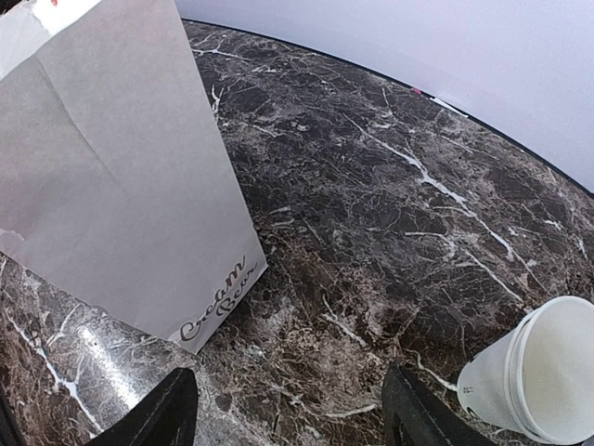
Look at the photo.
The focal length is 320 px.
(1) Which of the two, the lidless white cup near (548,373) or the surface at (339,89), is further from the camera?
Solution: surface at (339,89)
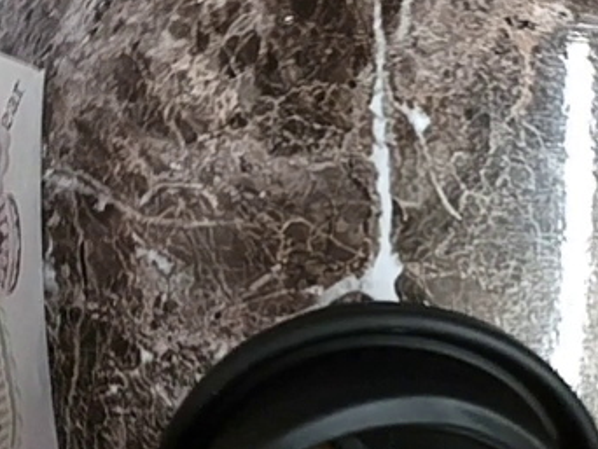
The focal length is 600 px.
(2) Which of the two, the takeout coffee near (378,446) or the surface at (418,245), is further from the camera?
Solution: surface at (418,245)
